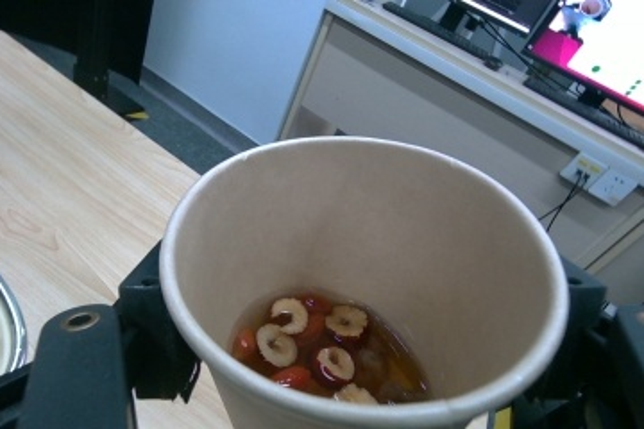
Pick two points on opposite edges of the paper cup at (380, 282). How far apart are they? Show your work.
Physical size ≈ 6.8 cm
Opposite edges: (161, 282), (566, 282)
Size in pixels = 566 - 161 = 405 px
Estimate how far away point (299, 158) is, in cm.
10.1
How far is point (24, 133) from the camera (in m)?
0.412
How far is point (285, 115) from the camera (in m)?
1.539
